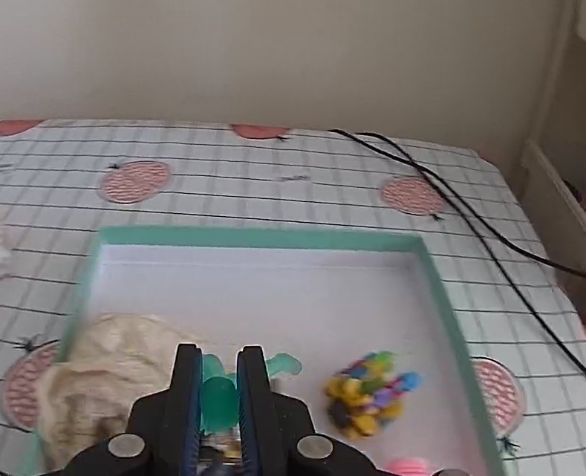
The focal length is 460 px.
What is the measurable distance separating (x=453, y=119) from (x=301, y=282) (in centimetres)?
35.6

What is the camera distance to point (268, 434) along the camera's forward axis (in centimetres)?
8.1

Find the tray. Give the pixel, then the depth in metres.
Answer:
[442,301], 0.285 metres

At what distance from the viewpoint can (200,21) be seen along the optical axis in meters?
0.470

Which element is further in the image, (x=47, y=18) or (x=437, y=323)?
(x=47, y=18)

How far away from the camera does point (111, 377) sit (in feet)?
0.622

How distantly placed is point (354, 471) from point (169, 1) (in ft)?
1.675

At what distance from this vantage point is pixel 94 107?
53.0 centimetres

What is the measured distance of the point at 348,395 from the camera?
0.215m

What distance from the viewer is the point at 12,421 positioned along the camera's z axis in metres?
0.205

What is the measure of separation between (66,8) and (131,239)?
34.7 cm

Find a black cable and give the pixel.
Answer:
(488, 234)

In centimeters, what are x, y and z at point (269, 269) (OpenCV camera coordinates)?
(-1.6, 2.2, 32.0)

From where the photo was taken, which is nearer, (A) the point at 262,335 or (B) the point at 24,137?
(A) the point at 262,335

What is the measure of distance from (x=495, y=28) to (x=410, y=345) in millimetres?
404

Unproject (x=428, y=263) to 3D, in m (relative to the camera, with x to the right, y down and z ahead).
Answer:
(0.095, 0.017, 0.307)

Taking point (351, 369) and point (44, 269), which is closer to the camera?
point (351, 369)

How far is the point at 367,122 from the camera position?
0.551 meters

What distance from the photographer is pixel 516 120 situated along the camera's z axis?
53.9cm
